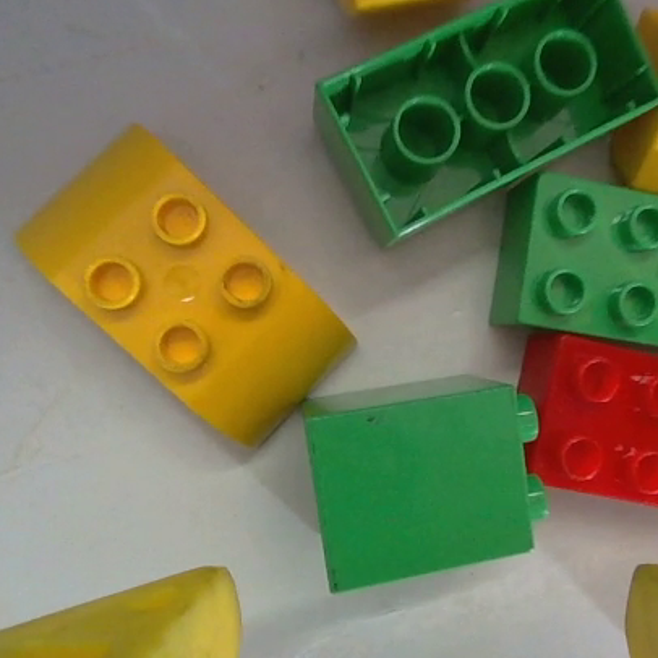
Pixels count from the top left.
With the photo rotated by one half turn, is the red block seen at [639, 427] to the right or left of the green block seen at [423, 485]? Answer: Left.
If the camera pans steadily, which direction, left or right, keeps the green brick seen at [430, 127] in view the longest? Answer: Right.
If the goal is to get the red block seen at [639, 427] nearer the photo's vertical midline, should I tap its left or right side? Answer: Right.
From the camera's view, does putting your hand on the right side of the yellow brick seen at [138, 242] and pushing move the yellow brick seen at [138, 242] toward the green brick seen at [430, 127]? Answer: No.
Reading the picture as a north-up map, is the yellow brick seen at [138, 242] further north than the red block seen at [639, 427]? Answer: Yes.
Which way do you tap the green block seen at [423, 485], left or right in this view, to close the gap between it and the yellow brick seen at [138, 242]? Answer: Left.
